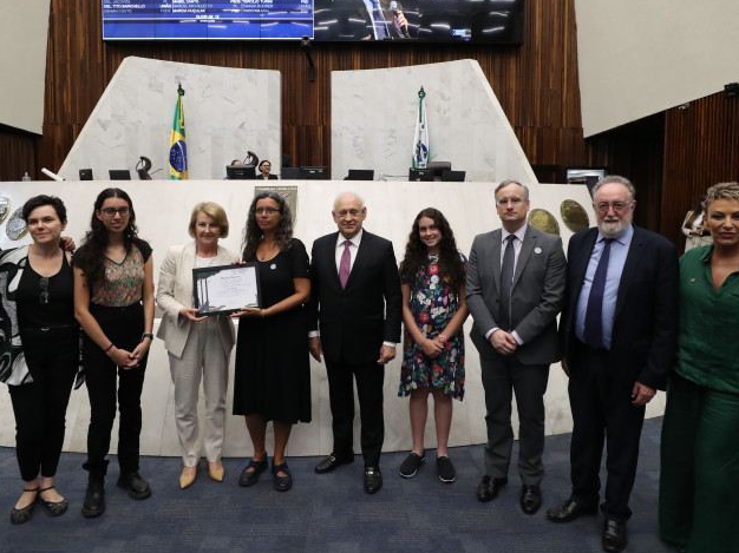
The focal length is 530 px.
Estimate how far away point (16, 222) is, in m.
5.221
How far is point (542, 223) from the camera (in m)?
5.250
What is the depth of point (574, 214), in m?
5.578
